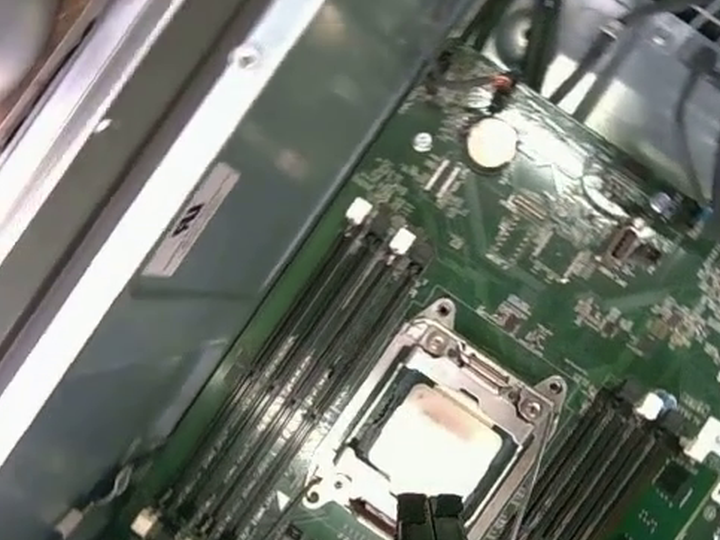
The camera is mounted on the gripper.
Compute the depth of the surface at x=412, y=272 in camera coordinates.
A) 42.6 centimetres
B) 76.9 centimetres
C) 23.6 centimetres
C) 23.6 centimetres
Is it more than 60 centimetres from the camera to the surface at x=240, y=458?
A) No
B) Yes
A) No
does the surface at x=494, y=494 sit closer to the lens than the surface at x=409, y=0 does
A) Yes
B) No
B) No
